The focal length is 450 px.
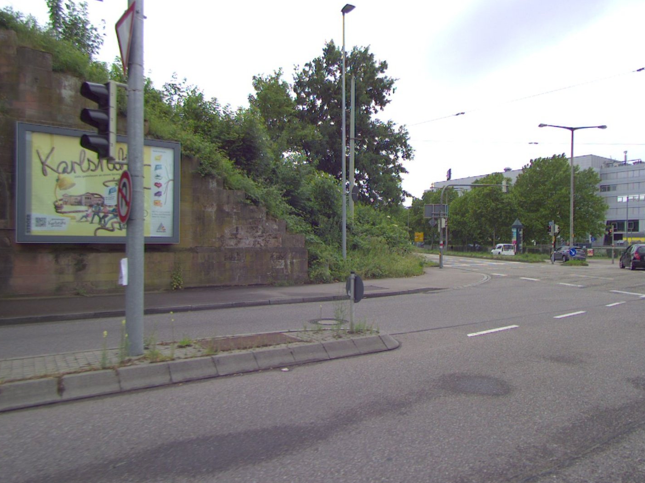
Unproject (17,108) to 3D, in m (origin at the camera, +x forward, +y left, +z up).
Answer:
(10.92, 7.52, 3.14)

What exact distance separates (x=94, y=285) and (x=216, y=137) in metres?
7.08

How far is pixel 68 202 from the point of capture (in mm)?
11307

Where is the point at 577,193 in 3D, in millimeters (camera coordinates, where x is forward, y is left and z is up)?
(67975, -38520, 6945)

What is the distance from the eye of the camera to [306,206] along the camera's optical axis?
1889cm

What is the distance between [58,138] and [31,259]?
2.99 meters

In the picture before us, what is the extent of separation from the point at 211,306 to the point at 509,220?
228ft

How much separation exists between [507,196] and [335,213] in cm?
5749

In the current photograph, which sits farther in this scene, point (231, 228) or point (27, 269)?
point (231, 228)

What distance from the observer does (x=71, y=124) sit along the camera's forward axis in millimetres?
11237

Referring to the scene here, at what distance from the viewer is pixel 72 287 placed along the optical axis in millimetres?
11495

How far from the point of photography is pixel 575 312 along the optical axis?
9.38 m

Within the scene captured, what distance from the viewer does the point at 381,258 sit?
61.7ft

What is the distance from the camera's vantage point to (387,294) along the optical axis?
12.8m

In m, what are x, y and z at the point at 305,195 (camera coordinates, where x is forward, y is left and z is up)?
(19.70, 0.78, 1.97)

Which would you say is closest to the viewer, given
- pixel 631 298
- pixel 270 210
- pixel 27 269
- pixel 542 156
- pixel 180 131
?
pixel 27 269

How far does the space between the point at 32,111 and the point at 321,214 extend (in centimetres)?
1113

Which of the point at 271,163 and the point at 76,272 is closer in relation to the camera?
the point at 76,272

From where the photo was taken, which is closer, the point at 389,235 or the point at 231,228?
the point at 231,228

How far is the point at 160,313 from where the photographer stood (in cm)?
902

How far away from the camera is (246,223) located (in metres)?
14.4

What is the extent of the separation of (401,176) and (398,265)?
2605cm

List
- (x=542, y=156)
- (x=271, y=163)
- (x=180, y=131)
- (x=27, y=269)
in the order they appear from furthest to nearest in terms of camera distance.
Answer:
1. (x=542, y=156)
2. (x=271, y=163)
3. (x=180, y=131)
4. (x=27, y=269)
